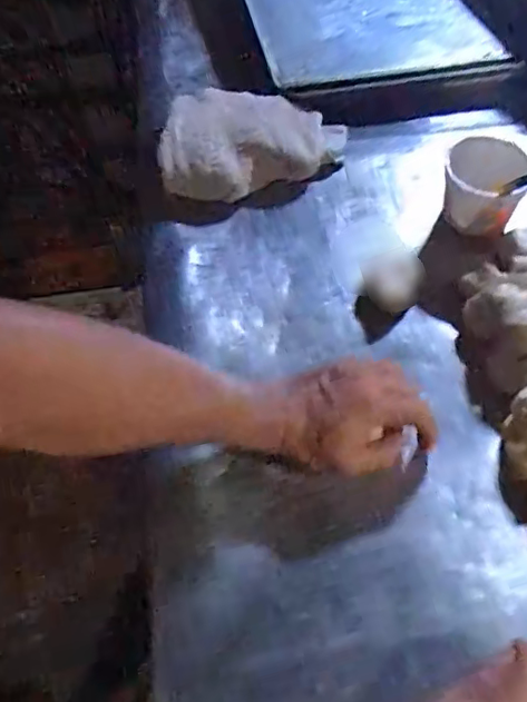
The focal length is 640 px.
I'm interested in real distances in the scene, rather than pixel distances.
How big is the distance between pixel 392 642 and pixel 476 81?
661 millimetres

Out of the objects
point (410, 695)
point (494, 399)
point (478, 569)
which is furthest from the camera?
point (494, 399)

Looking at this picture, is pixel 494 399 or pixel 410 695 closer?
pixel 410 695

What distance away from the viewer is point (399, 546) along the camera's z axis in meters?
0.503

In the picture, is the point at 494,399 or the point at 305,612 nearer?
the point at 305,612

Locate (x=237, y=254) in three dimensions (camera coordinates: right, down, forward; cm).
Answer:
(-2.7, -10.5, 68.7)

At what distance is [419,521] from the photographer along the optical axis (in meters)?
0.516

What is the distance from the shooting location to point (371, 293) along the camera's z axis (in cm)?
63.9

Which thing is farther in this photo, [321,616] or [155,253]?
[155,253]

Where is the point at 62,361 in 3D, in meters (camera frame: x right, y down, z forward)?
(-0.119, 0.005, 0.388)

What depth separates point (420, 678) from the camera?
45.0 cm

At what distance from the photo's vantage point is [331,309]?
65.3cm

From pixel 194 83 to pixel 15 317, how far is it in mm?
564

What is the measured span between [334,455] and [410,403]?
76 mm

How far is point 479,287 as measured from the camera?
0.614 m

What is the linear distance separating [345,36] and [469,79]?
0.587 feet

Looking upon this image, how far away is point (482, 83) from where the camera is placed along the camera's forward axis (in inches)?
30.81

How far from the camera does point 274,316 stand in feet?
2.154

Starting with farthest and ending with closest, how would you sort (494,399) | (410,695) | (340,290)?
(340,290) > (494,399) > (410,695)

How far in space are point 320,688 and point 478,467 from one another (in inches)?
8.47

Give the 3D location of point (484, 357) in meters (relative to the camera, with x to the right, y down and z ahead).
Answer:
(0.205, 0.006, 0.588)

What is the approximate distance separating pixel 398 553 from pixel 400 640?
0.200 ft

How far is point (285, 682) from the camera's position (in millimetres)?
453
